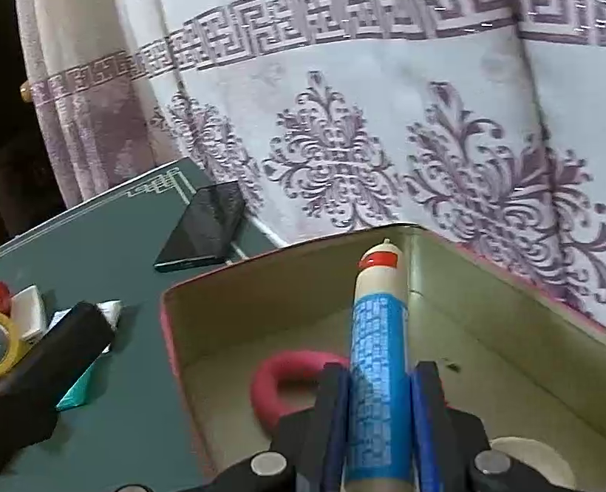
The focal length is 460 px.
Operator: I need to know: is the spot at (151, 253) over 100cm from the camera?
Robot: nope
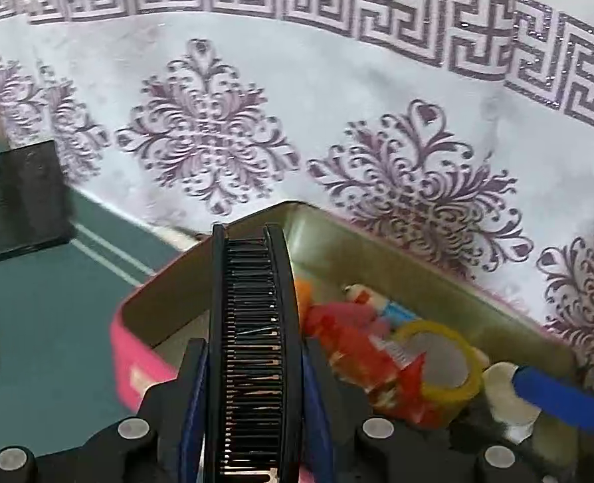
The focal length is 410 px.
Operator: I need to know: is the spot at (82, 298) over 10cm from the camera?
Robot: yep
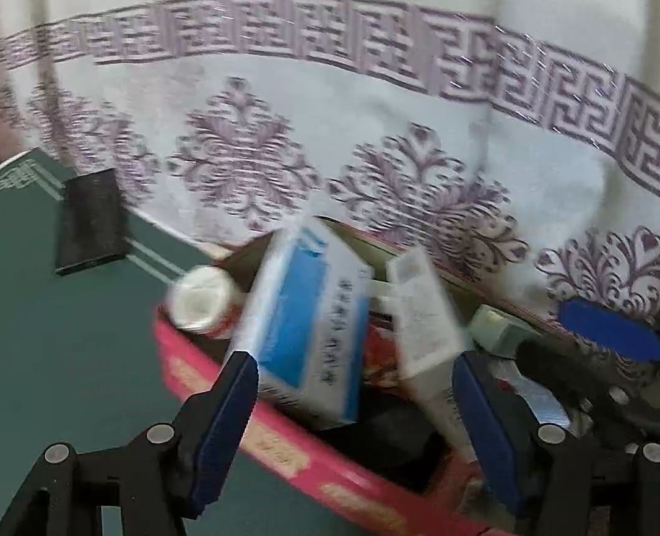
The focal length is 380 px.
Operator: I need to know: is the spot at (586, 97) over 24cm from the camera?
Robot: nope
